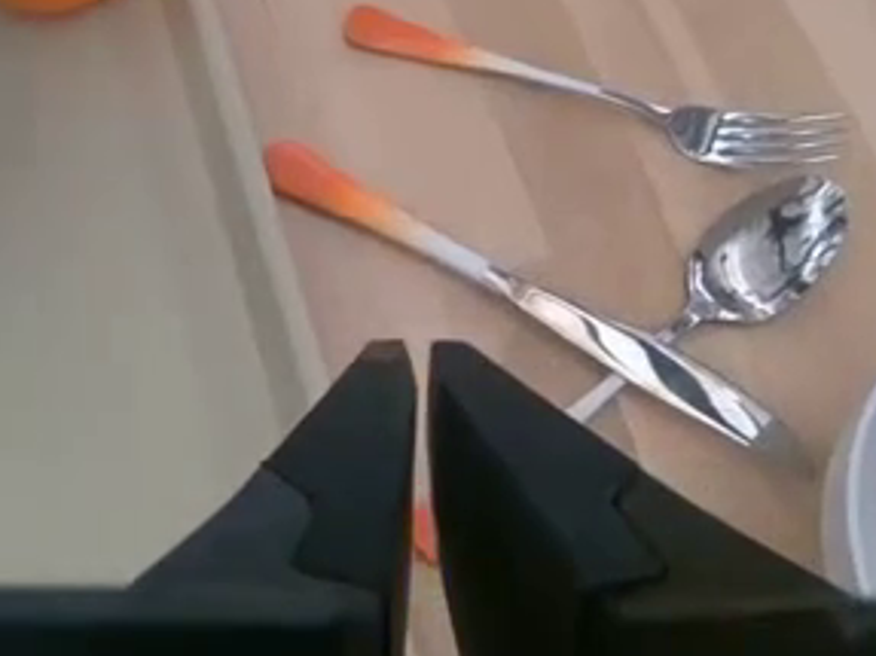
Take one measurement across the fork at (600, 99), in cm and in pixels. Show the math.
True size ≈ 20.4 cm
Edges: (349, 41), (837, 154)
Size in the image = √((837 - 349)² + (154 - 41)²) = 501 px
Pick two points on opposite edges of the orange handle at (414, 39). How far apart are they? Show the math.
True size ≈ 5.8 cm
Edges: (345, 22), (478, 55)
Size in the image = √((478 - 345)² + (55 - 22)²) = 137 px
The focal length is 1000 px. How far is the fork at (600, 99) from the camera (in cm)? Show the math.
Distance from the camera = focal length · true size / size in the image = 1000 · 20.4 / 501 = 40.7 cm
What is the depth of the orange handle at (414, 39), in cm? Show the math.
Distance from the camera = focal length · true size / size in the image = 1000 · 5.8 / 137 = 42.3 cm
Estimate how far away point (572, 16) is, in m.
0.426
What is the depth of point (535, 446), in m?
0.080
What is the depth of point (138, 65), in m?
0.418
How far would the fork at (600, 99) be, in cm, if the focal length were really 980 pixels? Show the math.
Distance from the camera = focal length · true size / size in the image = 980 · 20.4 / 501 = 39.9 cm
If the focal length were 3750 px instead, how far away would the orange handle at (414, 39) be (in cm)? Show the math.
Distance from the camera = focal length · true size / size in the image = 3750 · 5.8 / 137 = 158.8 cm
